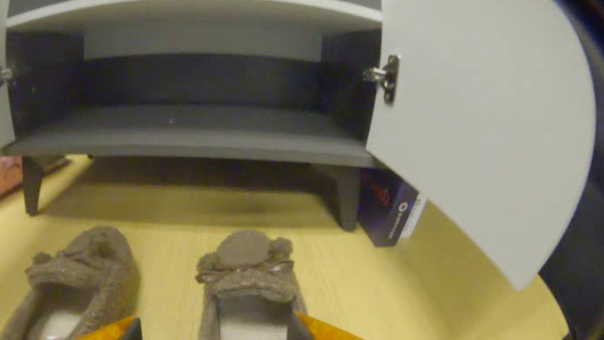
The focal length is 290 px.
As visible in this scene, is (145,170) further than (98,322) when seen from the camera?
Yes

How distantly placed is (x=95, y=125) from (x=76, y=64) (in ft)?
0.76

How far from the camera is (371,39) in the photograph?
33.7cm

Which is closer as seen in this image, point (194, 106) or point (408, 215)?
point (408, 215)

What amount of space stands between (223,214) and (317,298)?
180 mm

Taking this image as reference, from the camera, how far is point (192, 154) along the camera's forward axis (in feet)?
0.87

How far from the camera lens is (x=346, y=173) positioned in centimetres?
36.2

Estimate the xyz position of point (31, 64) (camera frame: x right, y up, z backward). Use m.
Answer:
(-0.337, 0.187, -0.225)

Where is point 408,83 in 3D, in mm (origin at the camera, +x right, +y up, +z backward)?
(118, 102, -272)

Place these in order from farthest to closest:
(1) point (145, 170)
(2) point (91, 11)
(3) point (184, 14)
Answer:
(1) point (145, 170) > (3) point (184, 14) > (2) point (91, 11)

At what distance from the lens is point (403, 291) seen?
0.972 feet

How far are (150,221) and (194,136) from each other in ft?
0.45

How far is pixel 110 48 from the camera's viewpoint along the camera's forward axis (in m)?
0.41

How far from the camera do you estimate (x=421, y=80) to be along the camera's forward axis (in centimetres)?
25.2

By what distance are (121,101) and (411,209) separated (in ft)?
1.77

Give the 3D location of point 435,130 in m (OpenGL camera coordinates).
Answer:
(0.126, 0.044, -0.240)

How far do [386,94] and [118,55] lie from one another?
46.8 centimetres

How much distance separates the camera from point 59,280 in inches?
4.67

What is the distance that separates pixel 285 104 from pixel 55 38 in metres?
0.45

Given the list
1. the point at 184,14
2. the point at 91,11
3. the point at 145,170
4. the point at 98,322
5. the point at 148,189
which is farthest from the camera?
the point at 145,170

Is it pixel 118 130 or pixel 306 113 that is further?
pixel 306 113

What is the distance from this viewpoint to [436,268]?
1.161 feet

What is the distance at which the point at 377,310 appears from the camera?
0.26 m
